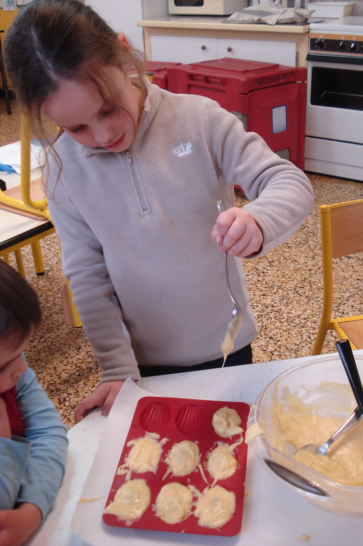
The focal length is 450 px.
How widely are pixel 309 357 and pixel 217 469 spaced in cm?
29

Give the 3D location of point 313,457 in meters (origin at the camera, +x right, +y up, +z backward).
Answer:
(0.19, -0.27, -0.65)

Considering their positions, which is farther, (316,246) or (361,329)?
(316,246)

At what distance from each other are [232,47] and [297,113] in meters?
0.68

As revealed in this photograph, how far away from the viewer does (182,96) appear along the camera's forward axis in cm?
94

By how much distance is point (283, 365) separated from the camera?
81 centimetres

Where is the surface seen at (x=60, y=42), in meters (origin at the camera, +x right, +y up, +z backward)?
(-0.18, 0.34, -0.66)

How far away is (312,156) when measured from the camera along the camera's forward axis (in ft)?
10.4

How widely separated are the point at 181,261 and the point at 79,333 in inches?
51.5

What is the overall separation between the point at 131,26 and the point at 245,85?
56.6 inches

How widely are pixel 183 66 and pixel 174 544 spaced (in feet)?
10.2

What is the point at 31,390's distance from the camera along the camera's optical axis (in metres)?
0.75

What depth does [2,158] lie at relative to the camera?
6.33 feet

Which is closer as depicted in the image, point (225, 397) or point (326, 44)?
point (225, 397)

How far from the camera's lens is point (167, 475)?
635 millimetres

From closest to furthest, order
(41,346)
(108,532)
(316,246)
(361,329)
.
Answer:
(108,532), (361,329), (41,346), (316,246)

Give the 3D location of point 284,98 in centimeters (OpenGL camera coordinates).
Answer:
(67, 114, -291)

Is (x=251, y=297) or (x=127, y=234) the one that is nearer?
(x=127, y=234)

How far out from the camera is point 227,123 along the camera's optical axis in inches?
34.4

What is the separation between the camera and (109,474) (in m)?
0.65

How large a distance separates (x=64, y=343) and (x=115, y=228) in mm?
1270

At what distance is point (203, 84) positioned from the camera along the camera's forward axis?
2926 millimetres

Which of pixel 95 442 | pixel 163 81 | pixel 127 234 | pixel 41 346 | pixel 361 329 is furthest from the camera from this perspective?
pixel 163 81
